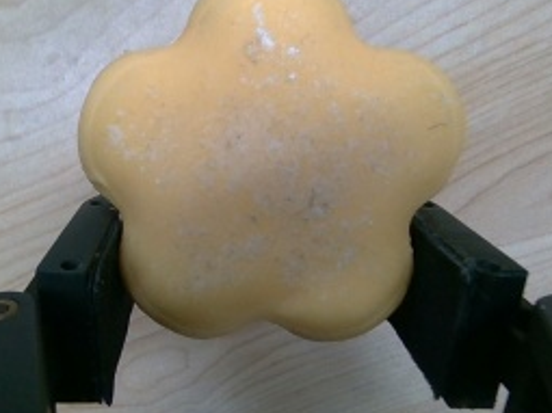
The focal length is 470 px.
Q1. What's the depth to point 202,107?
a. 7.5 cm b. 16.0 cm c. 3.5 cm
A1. a.

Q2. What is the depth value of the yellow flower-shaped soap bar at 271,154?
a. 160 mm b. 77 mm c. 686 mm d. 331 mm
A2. b.

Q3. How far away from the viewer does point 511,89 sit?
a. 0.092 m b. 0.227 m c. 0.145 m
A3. c.

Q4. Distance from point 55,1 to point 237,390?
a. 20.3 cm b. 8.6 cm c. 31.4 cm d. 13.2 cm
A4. d.

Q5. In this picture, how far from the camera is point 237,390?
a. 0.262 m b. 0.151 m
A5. b.

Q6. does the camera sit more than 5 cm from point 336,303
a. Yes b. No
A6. a.

